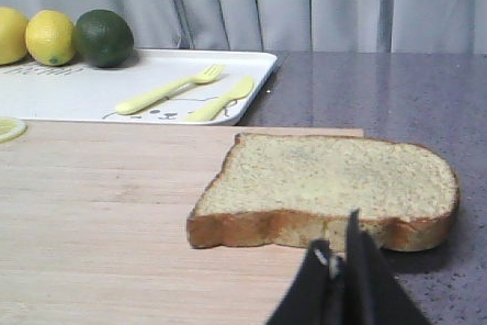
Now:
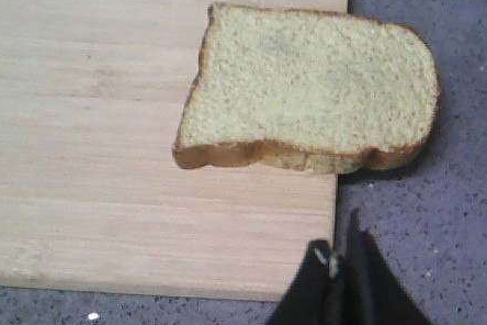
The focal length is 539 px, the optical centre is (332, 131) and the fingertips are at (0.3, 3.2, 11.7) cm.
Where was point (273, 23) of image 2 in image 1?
[294, 143]
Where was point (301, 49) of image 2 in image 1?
[319, 157]
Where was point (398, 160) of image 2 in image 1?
[422, 235]
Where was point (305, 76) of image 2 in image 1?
[324, 172]
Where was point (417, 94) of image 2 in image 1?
[435, 185]
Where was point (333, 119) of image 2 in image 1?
[352, 197]
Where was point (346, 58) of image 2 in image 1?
[363, 162]
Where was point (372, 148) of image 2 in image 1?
[393, 218]
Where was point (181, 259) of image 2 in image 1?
[181, 319]
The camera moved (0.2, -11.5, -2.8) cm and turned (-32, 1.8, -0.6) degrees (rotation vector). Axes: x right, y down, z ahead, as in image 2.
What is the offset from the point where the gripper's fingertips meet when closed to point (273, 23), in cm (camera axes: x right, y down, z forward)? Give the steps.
Match in image 1: (294, 143)
Lens distortion: small
Corrected for the turn = (294, 143) rotated by (32, -1.8, 0.6) degrees = (270, -190)
Parallax in y = -190 − 23 = -213 px
Pixels from centre = -190 − 131 = -321 px
Depth = (focal length × move down − pixels from centre × move ahead) / parallax = (539 × (-11.5) − (-321) × (-2.8)) / (-213) = (-6198.5 − 898.8) / (-213) = -7097.3 / (-213) = 33.3 cm
Right of the camera = (x − centre x) × depth / focal length = (273 − 332) × 33.3 / 539 = -3.6 cm
Down from the camera = (y − centre y) × depth / focal length = (23 − 131) × 33.3 / 539 = -6.7 cm
Offset = (right, down, depth) − fingertips = (-3.6, -6.7, 33.3) − (0.3, 3.2, 11.7) = (-3.9, -9.9, 21.6) cm
Between the fingers? no
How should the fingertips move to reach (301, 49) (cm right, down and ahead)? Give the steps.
Match in image 1: (319, 157)
Lens distortion: small
Corrected for the turn = (319, 157) rotated by (32, -1.8, 0.6) degrees = (300, -171)
Parallax in y = -171 − 49 = -220 px
Pixels from centre = -171 − 131 = -302 px
Depth = (focal length × move down − pixels from centre × move ahead) / parallax = (539 × (-11.5) − (-302) × (-2.8)) / (-220) = (-6198.5 − 845.6) / (-220) = -7044.1 / (-220) = 32.0 cm
Right of the camera = (x − centre x) × depth / focal length = (301 − 332) × 32.0 / 539 = -1.8 cm
Down from the camera = (y − centre y) × depth / focal length = (49 − 131) × 32.0 / 539 = -4.9 cm
Offset = (right, down, depth) − fingertips = (-1.8, -4.9, 32.0) − (0.3, 3.2, 11.7) = (-2.1, -8.1, 20.3) cm
Between the fingers? no
